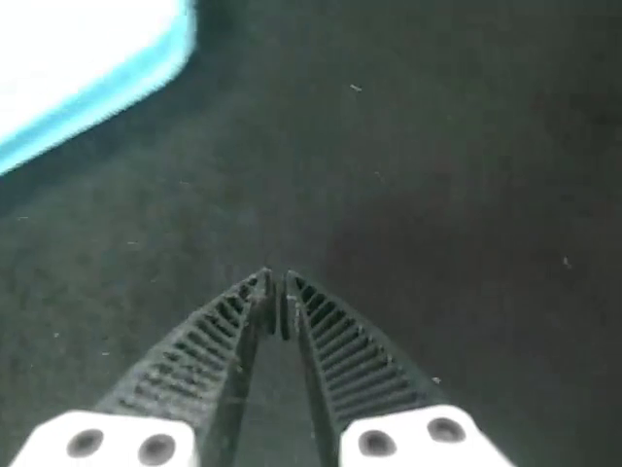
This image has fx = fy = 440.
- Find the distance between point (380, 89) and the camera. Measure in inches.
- Roughly 6 in
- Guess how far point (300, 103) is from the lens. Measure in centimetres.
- Roughly 16 cm
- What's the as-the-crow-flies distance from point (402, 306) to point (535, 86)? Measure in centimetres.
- Roughly 9 cm
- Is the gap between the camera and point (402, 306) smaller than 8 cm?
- No
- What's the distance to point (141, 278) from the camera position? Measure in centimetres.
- Roughly 16 cm
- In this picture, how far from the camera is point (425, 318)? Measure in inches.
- Roughly 6 in
